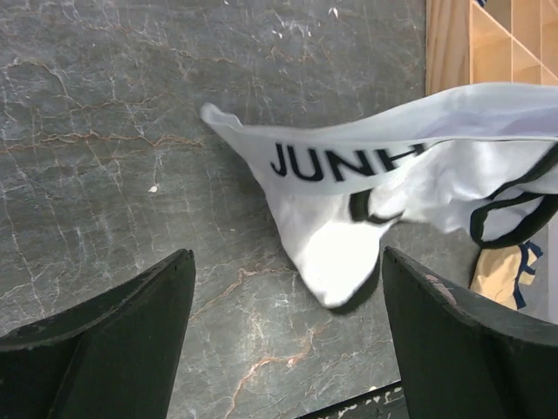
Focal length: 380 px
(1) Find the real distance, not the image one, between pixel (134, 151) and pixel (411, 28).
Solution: ~32.6 centimetres
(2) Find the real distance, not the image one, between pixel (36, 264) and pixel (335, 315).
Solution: ~21.6 centimetres
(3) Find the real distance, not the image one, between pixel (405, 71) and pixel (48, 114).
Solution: ~32.7 centimetres
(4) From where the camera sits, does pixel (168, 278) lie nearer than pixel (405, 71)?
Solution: yes
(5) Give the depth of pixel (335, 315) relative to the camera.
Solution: ~31.1 centimetres
